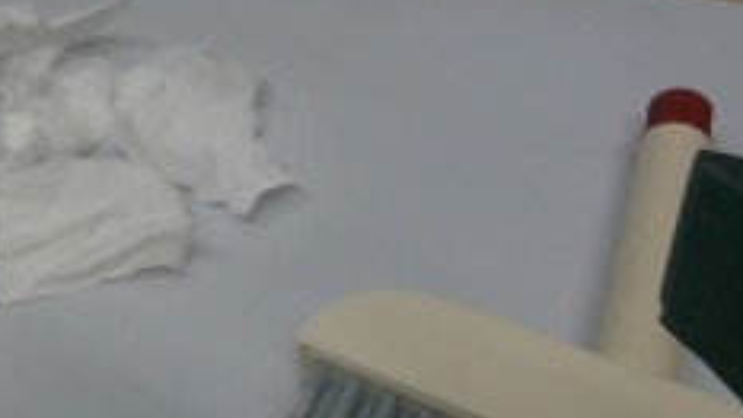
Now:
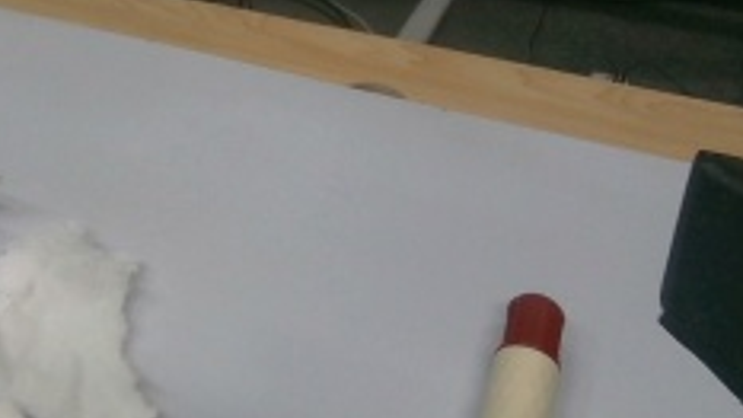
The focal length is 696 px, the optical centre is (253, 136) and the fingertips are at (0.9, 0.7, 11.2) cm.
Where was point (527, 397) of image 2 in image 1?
[681, 157]
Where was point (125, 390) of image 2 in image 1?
[260, 165]
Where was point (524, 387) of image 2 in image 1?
[677, 151]
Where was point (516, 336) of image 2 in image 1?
[663, 118]
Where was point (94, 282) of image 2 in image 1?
[224, 82]
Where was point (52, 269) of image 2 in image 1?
[182, 72]
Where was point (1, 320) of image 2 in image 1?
[134, 114]
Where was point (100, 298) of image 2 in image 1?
[230, 96]
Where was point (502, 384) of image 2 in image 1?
[652, 152]
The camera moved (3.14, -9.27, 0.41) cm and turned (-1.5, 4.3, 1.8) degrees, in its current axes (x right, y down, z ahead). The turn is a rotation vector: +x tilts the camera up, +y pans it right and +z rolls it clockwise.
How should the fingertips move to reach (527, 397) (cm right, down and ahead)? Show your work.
Match in image 1: (681, 157)
Lens distortion: small
With the camera's turn undone = (681, 157) rotated by (1.5, -4.3, -1.8) degrees = (612, 126)
Disparity in y = 126 − 397 = -271 px
Pixels from centre = 126 − 136 = -10 px
Depth = (focal length × move down − pixels from centre × move ahead) / disparity = (696 × (-9.27) − (-10) × 0.41) / (-271) = (-6451.92 − (-4.1)) / (-271) = -6447.82 / (-271) = 23.8 cm
Right of the camera = (x − centre x) × depth / focal length = (527 − 253) × 23.8 / 696 = 9.4 cm
Down from the camera = (y − centre y) × depth / focal length = (397 − 136) × 23.8 / 696 = 8.9 cm
From the fingertips = (right, down, depth) − fingertips = (9.4, 8.9, 23.8) − (0.9, 0.7, 11.2) = (8.5, 8.2, 12.6) cm
Between the fingers? no
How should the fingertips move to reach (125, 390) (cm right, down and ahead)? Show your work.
Match in image 1: (260, 165)
Lens distortion: small
With the camera's turn undone = (260, 165) rotated by (1.5, -4.3, -1.8) degrees = (208, 147)
Disparity in y = 147 − 390 = -243 px
Pixels from centre = 147 − 136 = 11 px
Depth = (focal length × move down − pixels from centre × move ahead) / disparity = (696 × (-9.27) − 11 × 0.41) / (-243) = (-6451.92 − 4.51) / (-243) = -6456.43 / (-243) = 26.6 cm
Right of the camera = (x − centre x) × depth / focal length = (125 − 253) × 26.6 / 696 = -4.9 cm
Down from the camera = (y − centre y) × depth / focal length = (390 − 136) × 26.6 / 696 = 9.7 cm
From the fingertips = (right, down, depth) − fingertips = (-4.9, 9.7, 26.6) − (0.9, 0.7, 11.2) = (-5.8, 9.0, 15.4) cm
Between the fingers? no
